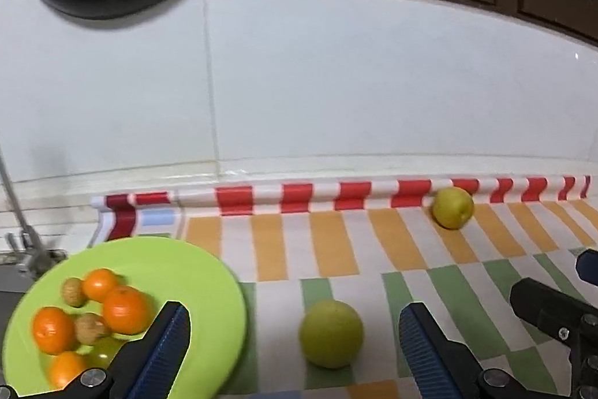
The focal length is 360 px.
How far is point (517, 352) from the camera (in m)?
0.243
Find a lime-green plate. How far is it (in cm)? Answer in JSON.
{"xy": [168, 269], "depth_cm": 31.8}
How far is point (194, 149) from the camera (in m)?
0.387
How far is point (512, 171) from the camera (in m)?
0.433
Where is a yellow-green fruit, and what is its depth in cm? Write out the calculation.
Position in the image: (332, 334)
Edge pixels: (300, 326), (362, 342)
Span in pixels = √((362 - 300)² + (342 - 326)²) = 64 px
Real span ≈ 4.5 cm
Distance = focal length · real span / span in pixels = 360 · 4.5 / 64 = 25.3 cm
